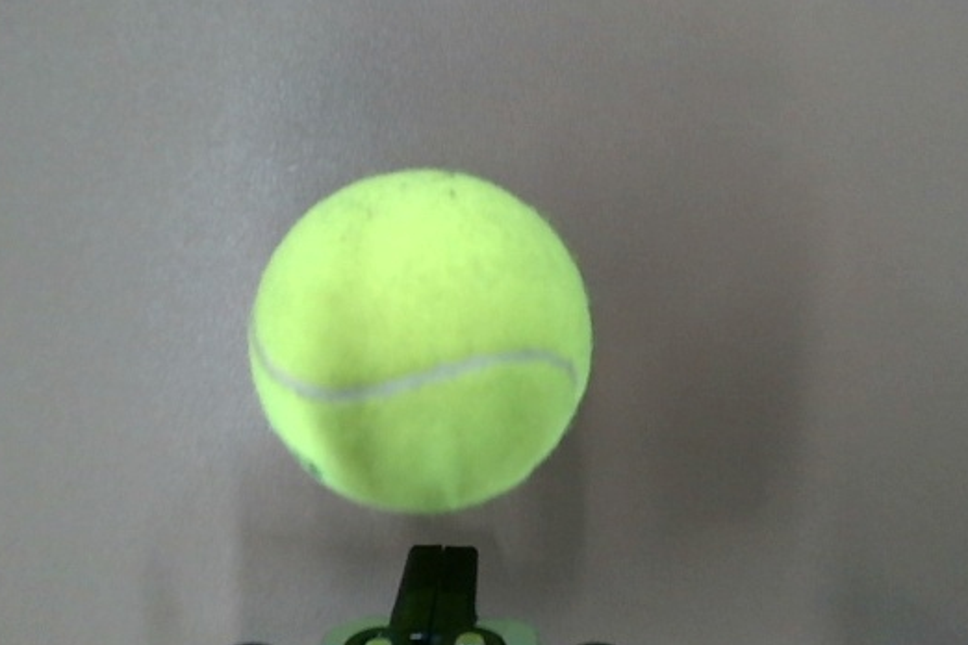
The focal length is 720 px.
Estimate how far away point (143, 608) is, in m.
0.17
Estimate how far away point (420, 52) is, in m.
0.17
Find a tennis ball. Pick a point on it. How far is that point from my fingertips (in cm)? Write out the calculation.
Where the fingertips would meet: pixel (440, 587), depth ≈ 16.4 cm
Tennis ball: pixel (420, 325), depth ≈ 13.7 cm
Ahead = object depth - fingertip depth = 13.7 - 16.4 = -2.7 cm
Right of the fingertips ≈ -0.2 cm
Down from the fingertips ≈ -6.0 cm
Straight-line distance = √(ahead² + right² + down²) = √((-2.7)² + (-0.2)² + (-6.0)²) = 6.6 cm
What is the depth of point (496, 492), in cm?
15.0
